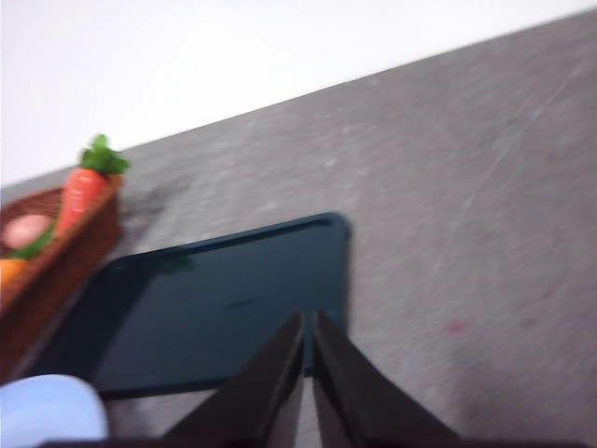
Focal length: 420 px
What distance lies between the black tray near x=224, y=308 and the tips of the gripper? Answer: 21.5 cm
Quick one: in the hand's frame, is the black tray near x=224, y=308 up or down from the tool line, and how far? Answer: 10.7 cm down
